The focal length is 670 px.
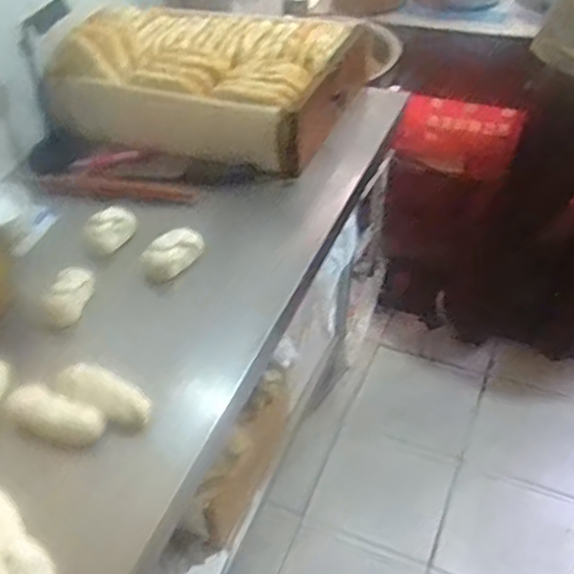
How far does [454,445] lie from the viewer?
184.0cm

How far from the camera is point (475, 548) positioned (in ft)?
5.252

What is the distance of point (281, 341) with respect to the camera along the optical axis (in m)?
1.313

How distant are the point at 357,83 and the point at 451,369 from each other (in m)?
0.993

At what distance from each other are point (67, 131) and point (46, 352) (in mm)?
511

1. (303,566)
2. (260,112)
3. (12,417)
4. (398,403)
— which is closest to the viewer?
(12,417)

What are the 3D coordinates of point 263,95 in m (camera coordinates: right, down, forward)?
(-0.043, -0.307, 1.140)

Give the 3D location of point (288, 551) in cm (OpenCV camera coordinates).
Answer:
(0.6, 63.1, 154.4)

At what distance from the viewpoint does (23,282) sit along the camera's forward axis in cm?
102.3

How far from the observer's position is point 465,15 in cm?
204.5

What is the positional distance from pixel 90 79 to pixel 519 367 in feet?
4.790

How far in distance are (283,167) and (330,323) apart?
1.288 ft

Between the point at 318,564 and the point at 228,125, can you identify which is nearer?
the point at 228,125

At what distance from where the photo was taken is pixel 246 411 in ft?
4.256

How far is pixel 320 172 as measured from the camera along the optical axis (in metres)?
1.228

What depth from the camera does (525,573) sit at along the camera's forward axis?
5.094 feet

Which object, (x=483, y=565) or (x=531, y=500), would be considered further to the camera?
(x=531, y=500)

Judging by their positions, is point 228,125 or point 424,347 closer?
point 228,125

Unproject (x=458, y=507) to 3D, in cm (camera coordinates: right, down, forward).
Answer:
(42.9, 55.6, 168.9)

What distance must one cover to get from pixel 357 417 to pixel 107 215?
1.128 meters

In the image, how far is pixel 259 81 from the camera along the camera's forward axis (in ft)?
3.800

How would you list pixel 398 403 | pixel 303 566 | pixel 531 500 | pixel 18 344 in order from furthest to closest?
pixel 398 403
pixel 531 500
pixel 303 566
pixel 18 344

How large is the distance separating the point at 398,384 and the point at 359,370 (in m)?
0.121
